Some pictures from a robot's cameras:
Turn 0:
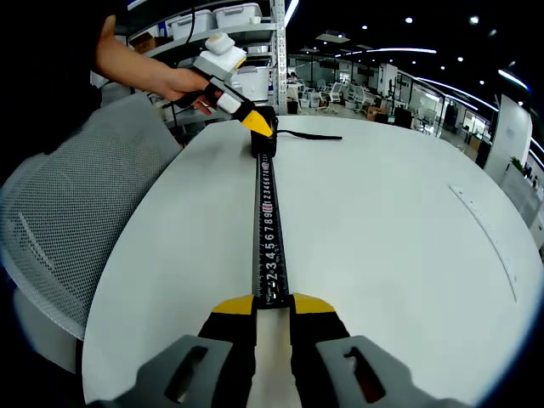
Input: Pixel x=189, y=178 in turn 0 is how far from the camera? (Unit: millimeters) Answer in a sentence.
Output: In camera coordinates, pixel x=189, y=178 in turn 0 has a depth of 270 mm.
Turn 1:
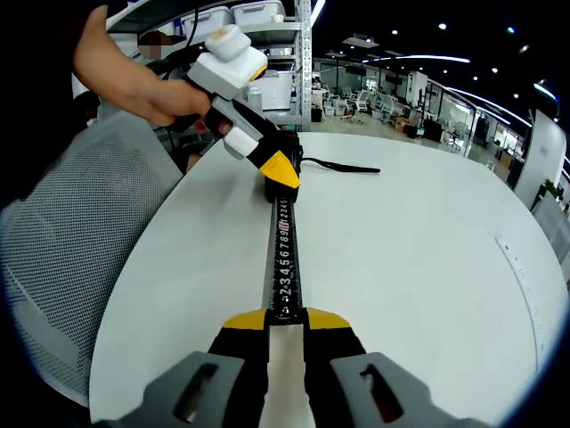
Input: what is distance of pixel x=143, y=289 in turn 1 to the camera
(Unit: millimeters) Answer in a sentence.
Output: By my estimate, pixel x=143, y=289 in turn 1 is 151 mm from the camera.
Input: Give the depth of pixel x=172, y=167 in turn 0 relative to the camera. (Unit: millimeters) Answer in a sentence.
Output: Relative to the camera, pixel x=172, y=167 in turn 0 sits at a depth of 308 mm.
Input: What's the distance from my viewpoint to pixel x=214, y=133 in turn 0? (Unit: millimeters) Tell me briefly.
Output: The depth at pixel x=214, y=133 in turn 0 is 449 mm.
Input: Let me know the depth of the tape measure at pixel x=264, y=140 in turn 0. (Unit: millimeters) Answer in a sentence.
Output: The tape measure at pixel x=264, y=140 in turn 0 sits 288 mm from the camera.
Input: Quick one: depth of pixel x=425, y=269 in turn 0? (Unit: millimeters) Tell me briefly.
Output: The depth at pixel x=425, y=269 in turn 0 is 133 mm.
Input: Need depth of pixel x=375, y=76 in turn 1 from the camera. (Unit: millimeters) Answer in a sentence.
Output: The distance from the camera to pixel x=375, y=76 in turn 1 is 4007 mm.
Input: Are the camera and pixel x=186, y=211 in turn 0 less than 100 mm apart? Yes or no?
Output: no
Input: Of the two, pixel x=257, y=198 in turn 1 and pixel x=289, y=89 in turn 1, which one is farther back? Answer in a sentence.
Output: Measured from the camera, the farther of pixel x=257, y=198 in turn 1 and pixel x=289, y=89 in turn 1 is pixel x=289, y=89 in turn 1.
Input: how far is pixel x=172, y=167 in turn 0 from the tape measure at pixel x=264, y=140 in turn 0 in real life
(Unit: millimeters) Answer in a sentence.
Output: The vector from the tape measure at pixel x=264, y=140 in turn 0 to pixel x=172, y=167 in turn 0 has a length of 190 mm.
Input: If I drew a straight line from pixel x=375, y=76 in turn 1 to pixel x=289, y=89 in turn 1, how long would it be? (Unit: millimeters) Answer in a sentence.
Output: The distance separating pixel x=375, y=76 in turn 1 and pixel x=289, y=89 in turn 1 is roughly 5393 mm.
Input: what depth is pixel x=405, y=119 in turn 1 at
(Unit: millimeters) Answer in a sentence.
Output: The estimated depth of pixel x=405, y=119 in turn 1 from the camera is 3341 mm.
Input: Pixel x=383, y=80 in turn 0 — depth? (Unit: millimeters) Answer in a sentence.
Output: Pixel x=383, y=80 in turn 0 has a depth from the camera of 3675 mm.
